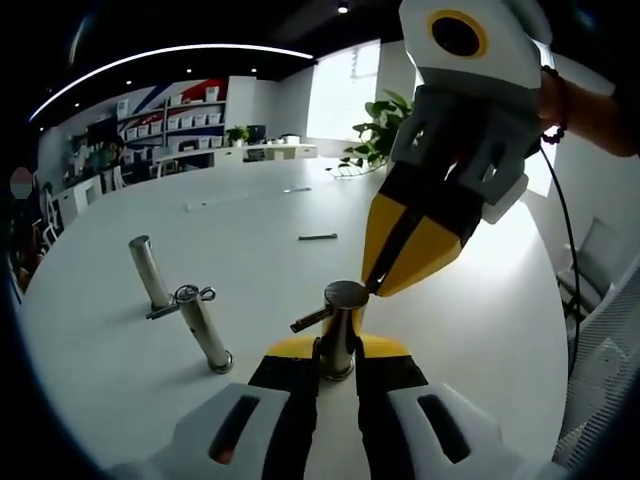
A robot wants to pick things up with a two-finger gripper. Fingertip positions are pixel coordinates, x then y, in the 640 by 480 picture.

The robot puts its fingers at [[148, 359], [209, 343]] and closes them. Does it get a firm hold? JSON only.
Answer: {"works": false, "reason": "finger_hits_object"}

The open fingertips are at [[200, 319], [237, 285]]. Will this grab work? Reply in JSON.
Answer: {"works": false, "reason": "finger_hits_object"}

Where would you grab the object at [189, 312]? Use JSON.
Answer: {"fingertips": [[178, 341], [242, 324]]}

